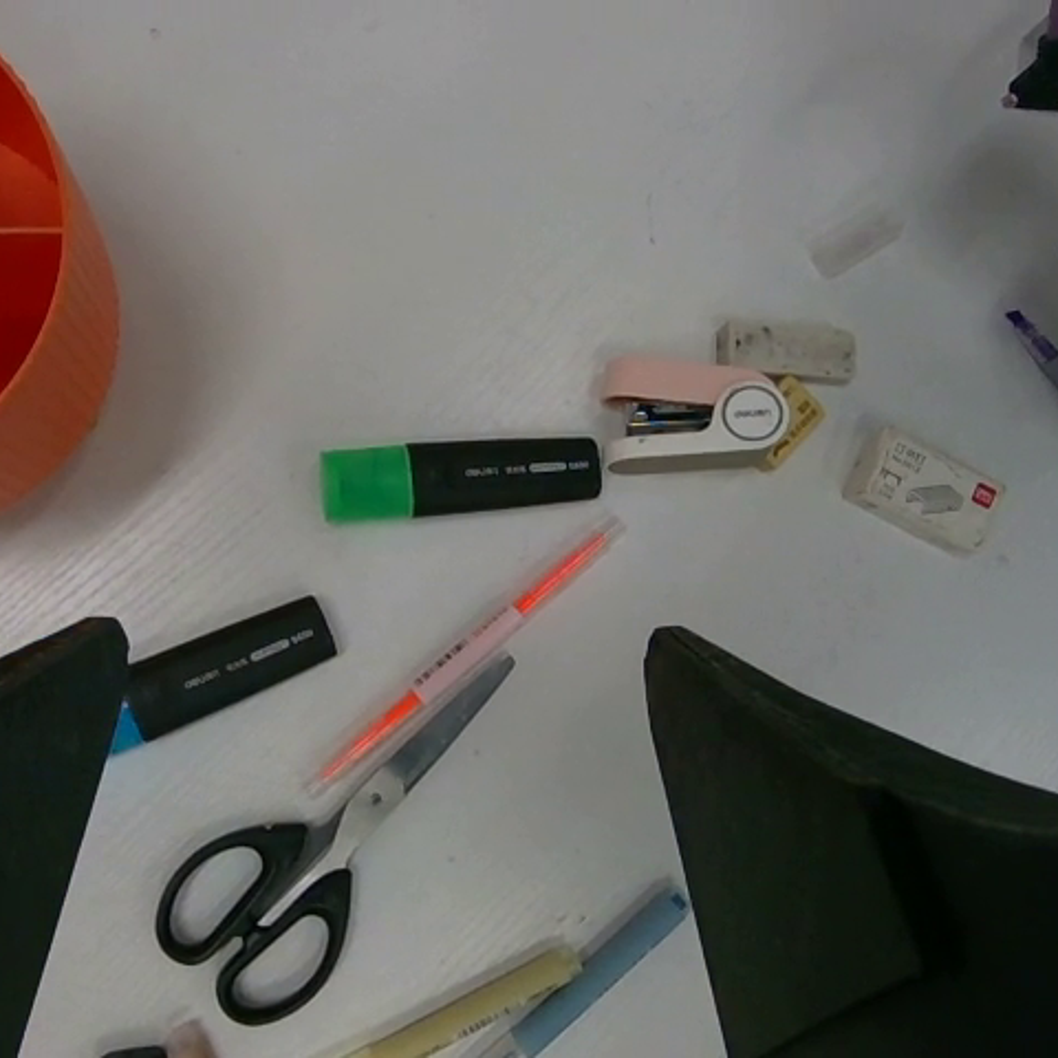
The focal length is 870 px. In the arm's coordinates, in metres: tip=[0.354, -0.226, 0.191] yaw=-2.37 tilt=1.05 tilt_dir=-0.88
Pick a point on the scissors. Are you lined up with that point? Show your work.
Scissors: at (305, 876)
Spot straight below the gripper: (334, 662)
Gap right in the image ≈ -0.009 m
Gap up in the image ≈ -0.075 m
Image right, in the arm's axes = (cos(yaw), sin(yaw)) = (cos(-2.37), sin(-2.37)) = (-0.717, -0.697)
Image up, in the arm's axes = (-sin(yaw), cos(yaw)) = (0.697, -0.717)
Move = gap right × image right + gap up × image up = -0.009 × (-0.717, -0.697) + (-0.075) × (0.697, -0.717) = (-0.046, 0.060) m
Goal = tip + move = (0.354, -0.226) + (-0.046, 0.060) = (0.308, -0.166) m
Distance to move = √((-0.046)² + 0.060²) = 0.076 m
Lined up (within 0.02 m)? 0.076 ≥ 0.02, so no
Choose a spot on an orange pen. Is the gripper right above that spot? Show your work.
Orange pen: at (492, 633)
Spot straight below the gripper: (334, 662)
Gap right in the image ≈ 0.058 m
Gap up in the image ≈ 0.011 m
Image right, in the arm's axes = (cos(yaw), sin(yaw)) = (cos(-2.37), sin(-2.37)) = (-0.717, -0.697)
Image up, in the arm's axes = (-sin(yaw), cos(yaw)) = (0.697, -0.717)
Move = gap right × image right + gap up × image up = 0.058 × (-0.717, -0.697) + 0.011 × (0.697, -0.717) = (-0.034, -0.048) m
Goal = tip + move = (0.354, -0.226) + (-0.034, -0.048) = (0.320, -0.274) m
Distance to move = √((-0.034)² + (-0.048)²) = 0.059 m
Lined up (within 0.02 m)? 0.059 ≥ 0.02, so no
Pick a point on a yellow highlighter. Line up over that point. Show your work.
Yellow highlighter: at (516, 990)
Spot straight below the gripper: (334, 662)
Gap right in the image ≈ 0.067 m
Gap up in the image ≈ -0.115 m
Image right, in the arm's axes = (cos(yaw), sin(yaw)) = (cos(-2.37), sin(-2.37)) = (-0.717, -0.697)
Image up, in the arm's axes = (-sin(yaw), cos(yaw)) = (0.697, -0.717)
Move = gap right × image right + gap up × image up = 0.067 × (-0.717, -0.697) + (-0.115) × (0.697, -0.717) = (-0.128, 0.036) m
Goal = tip + move = (0.354, -0.226) + (-0.128, 0.036) = (0.226, -0.190) m
Distance to move = √((-0.128)² + 0.036²) = 0.133 m
Lined up before moving (within 0.02 m)? 0.133 ≥ 0.02, so no
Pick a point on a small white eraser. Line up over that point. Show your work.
Small white eraser: at (909, 483)
Spot straight below the gripper: (334, 662)
Gap right in the image ≈ 0.221 m
Gap up in the image ≈ 0.070 m
Image right, in the arm's axes = (cos(yaw), sin(yaw)) = (cos(-2.37), sin(-2.37)) = (-0.717, -0.697)
Image up, in the arm's axes = (-sin(yaw), cos(yaw)) = (0.697, -0.717)
Move = gap right × image right + gap up × image up = 0.221 × (-0.717, -0.697) + 0.070 × (0.697, -0.717) = (-0.110, -0.204) m
Goal = tip + move = (0.354, -0.226) + (-0.110, -0.204) = (0.244, -0.430) m
Distance to move = √((-0.110)² + (-0.204)²) = 0.232 m
Lined up before moving (within 0.02 m)? 0.232 ≥ 0.02, so no
